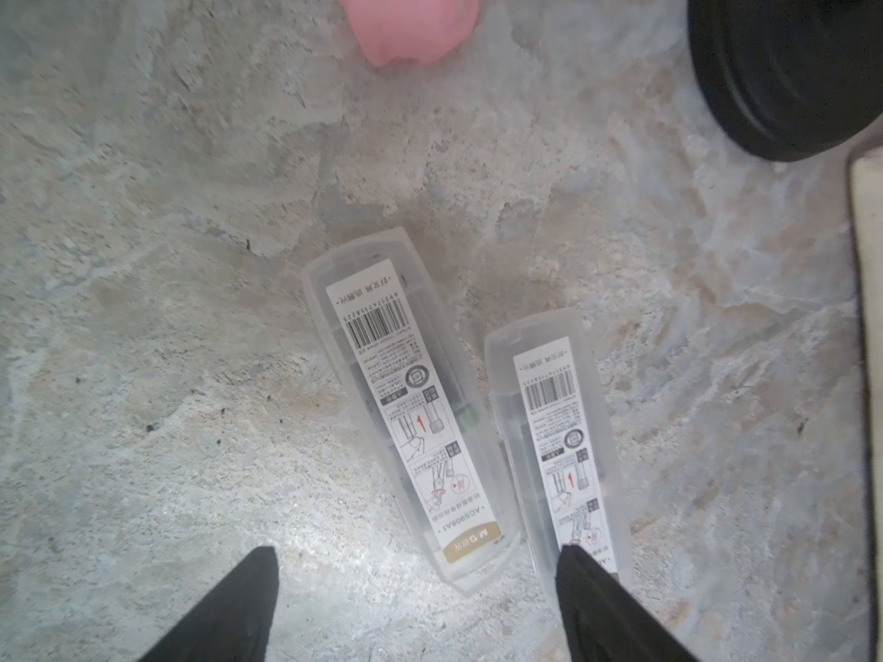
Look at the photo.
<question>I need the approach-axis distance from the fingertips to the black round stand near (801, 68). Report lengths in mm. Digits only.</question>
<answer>123</answer>
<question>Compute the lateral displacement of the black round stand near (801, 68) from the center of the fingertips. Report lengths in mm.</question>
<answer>right 158</answer>
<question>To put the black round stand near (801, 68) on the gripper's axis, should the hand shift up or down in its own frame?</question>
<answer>up</answer>
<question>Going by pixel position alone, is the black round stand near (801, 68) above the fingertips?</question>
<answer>yes</answer>
